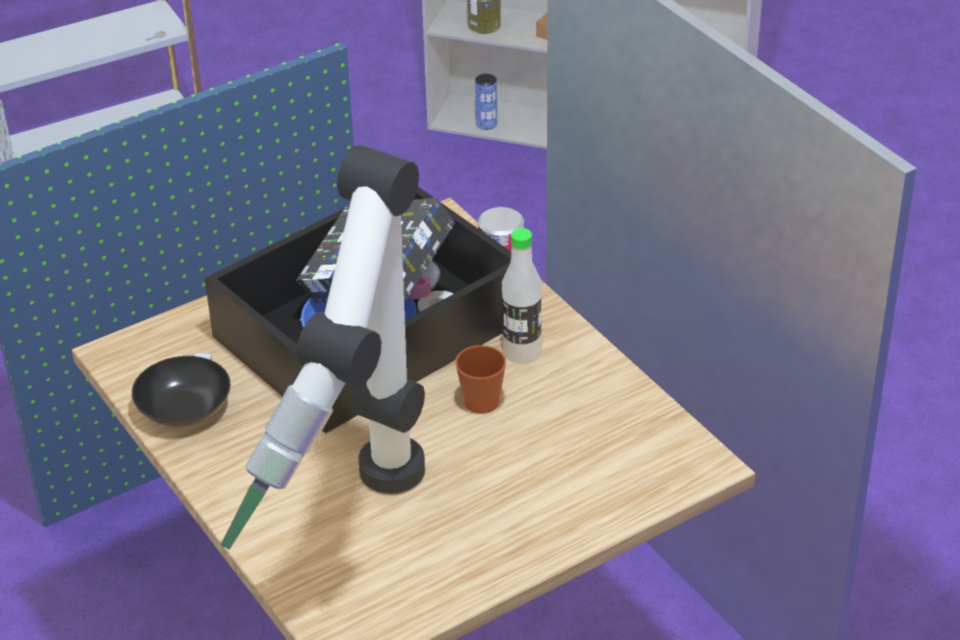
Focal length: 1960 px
(1) What is the Euclidean distance between the spot at pixel x=951, y=580 and the spot at pixel x=433, y=328? (Unit: meters)
Solution: 1.2 m
(2) Say whether the cup seen at x=481, y=377 is located less than 1 m from the camera that shot this. Reply YES or NO.
Solution: NO
(3) The bowl seen at x=181, y=390 is how far from the camera? (Unit: meters)
Solution: 3.0 m
(4) the depth at the bottle seen at x=521, y=303? (Unit: meters)
Solution: 3.0 m
(5) what is distance of the spot at pixel x=433, y=328 to the camera
(Unit: meters)
Solution: 3.0 m
